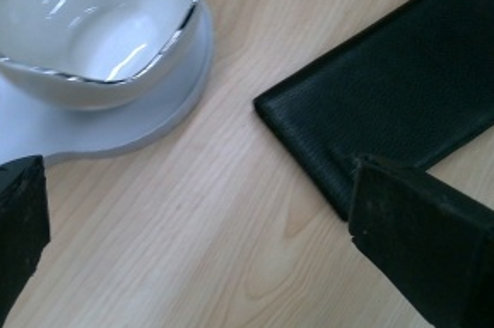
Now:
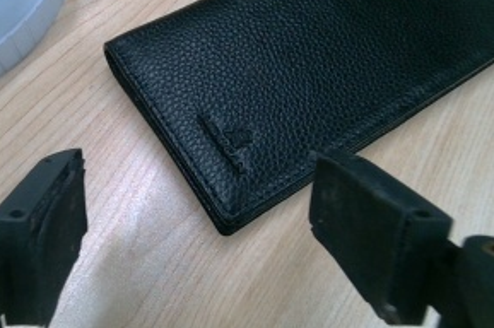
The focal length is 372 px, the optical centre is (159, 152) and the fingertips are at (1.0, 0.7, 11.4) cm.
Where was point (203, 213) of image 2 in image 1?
[330, 208]
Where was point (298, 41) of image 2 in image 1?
[389, 89]
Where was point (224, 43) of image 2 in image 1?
[334, 93]
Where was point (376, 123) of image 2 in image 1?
[450, 145]
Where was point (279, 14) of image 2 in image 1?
[374, 69]
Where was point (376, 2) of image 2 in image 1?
[451, 52]
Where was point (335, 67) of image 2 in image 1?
[419, 107]
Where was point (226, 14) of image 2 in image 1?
[334, 70]
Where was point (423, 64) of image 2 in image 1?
[487, 100]
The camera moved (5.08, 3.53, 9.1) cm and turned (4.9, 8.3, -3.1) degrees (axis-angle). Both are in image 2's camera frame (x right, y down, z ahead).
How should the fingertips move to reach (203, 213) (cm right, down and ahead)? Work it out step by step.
Same point in image 1: (330, 208)
Lens distortion: small
Corrected for the turn = (330, 208) rotated by (-4.9, -8.3, 3.1) degrees = (267, 245)
Disparity in x = 267 - 203 = 64 px
Pixels from centre = 267 - 159 = 108 px
Depth = (focal length * move right - pixels from centre * move ahead) / disparity = (372 * 5.08 - 108 * 9.1) / 64 = (1889.76 - 982.8) / 64 = 906.96 / 64 = 14.2 cm
Right of the camera = (x - centre x) * depth / focal length = (203 - 159) * 14.2 / 372 = 1.7 cm
Down from the camera = (y - centre y) * depth / focal length = (213 - 152) * 14.2 / 372 = 2.3 cm
From the fingertips = (right, down, depth) - fingertips = (1.7, 2.3, 14.2) - (1.0, 0.7, 11.4) = (0.7, 1.6, 2.8) cm
Between the fingers? no
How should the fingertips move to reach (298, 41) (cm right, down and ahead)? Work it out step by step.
Same point in image 1: (389, 89)
Lens distortion: small
Corrected for the turn = (389, 89) rotated by (-4.9, -8.3, 3.1) degrees = (320, 135)
Disparity in y = 135 - 41 = 94 px
Pixels from centre = 135 - 152 = -17 px
Depth = (focal length * move down - pixels from centre * move ahead) / disparity = (372 * 3.53 - (-17) * 9.1) / 94 = (1313.16 - (-154.7)) / 94 = 1467.86 / 94 = 15.6 cm
Right of the camera = (x - centre x) * depth / focal length = (298 - 159) * 15.6 / 372 = 5.8 cm
Down from the camera = (y - centre y) * depth / focal length = (41 - 152) * 15.6 / 372 = -4.7 cm
From the fingertips = (right, down, depth) - fingertips = (5.8, -4.7, 15.6) - (1.0, 0.7, 11.4) = (4.8, -5.4, 4.2) cm
Between the fingers? no
